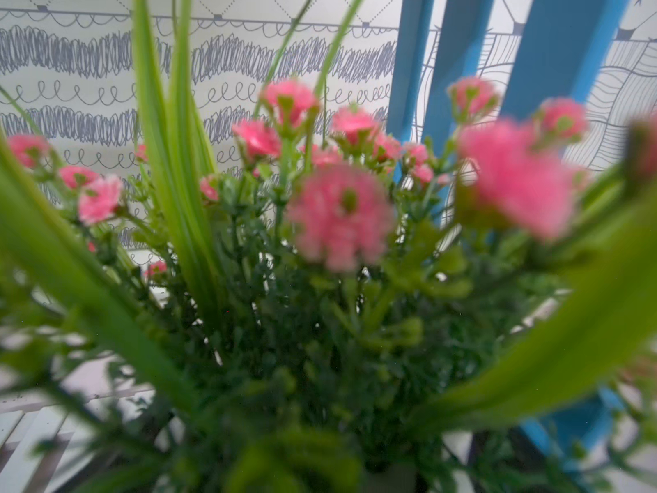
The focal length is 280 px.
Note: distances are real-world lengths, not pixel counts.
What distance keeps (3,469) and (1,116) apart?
0.266 meters

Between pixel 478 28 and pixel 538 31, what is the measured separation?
0.025 meters

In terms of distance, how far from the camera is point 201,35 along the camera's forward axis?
9.48 inches

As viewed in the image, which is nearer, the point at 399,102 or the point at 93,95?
the point at 399,102

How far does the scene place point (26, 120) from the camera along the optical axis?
0.780 feet

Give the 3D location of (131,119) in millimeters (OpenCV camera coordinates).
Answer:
(-191, -115, 256)

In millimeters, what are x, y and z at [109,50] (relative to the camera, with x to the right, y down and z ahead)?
(-191, -161, 230)

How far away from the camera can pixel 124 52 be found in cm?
23.2

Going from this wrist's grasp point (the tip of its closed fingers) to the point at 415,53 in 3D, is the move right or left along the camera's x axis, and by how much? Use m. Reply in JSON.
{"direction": "right", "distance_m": 0.041}

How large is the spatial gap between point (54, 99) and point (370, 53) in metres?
0.299

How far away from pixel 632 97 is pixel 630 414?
0.504 meters

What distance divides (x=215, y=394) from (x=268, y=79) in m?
0.271

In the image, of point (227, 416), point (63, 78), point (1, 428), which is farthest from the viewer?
point (63, 78)

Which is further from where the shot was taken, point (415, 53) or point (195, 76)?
point (195, 76)

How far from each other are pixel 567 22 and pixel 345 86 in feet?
0.811

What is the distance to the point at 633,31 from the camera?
336mm

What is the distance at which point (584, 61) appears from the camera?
0.224ft

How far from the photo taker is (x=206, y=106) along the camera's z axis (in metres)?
0.265

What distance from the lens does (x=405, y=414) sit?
7.1cm

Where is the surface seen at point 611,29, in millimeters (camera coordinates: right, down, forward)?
(65, -47, 65)

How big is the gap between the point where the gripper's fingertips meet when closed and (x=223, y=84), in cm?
27.4

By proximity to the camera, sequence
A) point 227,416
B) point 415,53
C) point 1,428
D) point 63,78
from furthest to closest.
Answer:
1. point 63,78
2. point 1,428
3. point 415,53
4. point 227,416

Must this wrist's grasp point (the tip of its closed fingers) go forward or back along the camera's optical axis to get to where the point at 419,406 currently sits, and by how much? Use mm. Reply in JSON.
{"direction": "back", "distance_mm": 26}

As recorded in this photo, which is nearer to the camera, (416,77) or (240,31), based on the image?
(416,77)

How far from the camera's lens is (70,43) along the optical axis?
222mm

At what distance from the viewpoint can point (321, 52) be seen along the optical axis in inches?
10.52

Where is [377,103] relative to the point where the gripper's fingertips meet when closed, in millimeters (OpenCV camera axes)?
(57, -195, 206)
